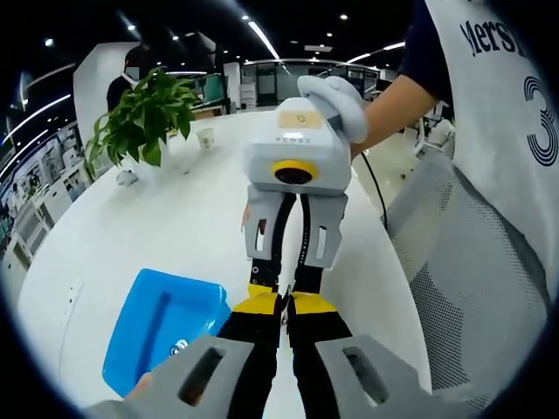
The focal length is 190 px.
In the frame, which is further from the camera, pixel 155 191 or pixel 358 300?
pixel 155 191

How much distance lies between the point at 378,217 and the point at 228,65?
6.446 metres

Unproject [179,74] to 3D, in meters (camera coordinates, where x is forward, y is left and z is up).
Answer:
(3.499, 2.874, 3.778)

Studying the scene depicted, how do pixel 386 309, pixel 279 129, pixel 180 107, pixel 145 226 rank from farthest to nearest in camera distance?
pixel 180 107, pixel 145 226, pixel 386 309, pixel 279 129

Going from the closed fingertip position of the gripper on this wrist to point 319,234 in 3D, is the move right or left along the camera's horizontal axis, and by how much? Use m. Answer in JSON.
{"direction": "right", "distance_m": 0.027}

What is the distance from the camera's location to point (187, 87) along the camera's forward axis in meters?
0.423

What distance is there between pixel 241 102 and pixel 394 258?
20.460ft

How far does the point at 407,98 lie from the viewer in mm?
163

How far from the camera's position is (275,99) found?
5.109 meters

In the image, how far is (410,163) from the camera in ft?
7.967

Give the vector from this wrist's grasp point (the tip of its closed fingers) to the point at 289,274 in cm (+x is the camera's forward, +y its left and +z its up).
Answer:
(11.8, -0.7, -2.9)

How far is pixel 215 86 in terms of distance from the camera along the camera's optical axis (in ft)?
4.225

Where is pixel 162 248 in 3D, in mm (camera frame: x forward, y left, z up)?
(268, 209, -69)

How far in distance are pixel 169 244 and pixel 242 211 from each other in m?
0.153

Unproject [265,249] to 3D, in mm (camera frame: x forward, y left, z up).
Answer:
(152, 14, -34)

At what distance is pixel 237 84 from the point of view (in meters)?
4.780

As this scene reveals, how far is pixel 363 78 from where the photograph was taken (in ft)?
14.149

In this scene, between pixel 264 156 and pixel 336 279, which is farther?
pixel 336 279

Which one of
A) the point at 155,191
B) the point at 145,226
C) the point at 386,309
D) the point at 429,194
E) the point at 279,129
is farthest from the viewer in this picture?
the point at 155,191

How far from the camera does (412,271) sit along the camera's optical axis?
0.225 metres

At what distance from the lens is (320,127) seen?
9.3 centimetres

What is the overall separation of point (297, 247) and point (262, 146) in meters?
0.201

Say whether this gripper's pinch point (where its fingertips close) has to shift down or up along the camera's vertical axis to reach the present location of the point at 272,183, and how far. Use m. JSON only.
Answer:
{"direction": "up", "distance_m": 0.077}

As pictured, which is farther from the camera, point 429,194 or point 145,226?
point 145,226

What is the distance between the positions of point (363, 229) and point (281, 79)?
19.888 ft

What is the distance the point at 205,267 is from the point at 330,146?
0.777 ft

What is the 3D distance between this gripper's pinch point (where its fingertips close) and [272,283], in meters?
0.032
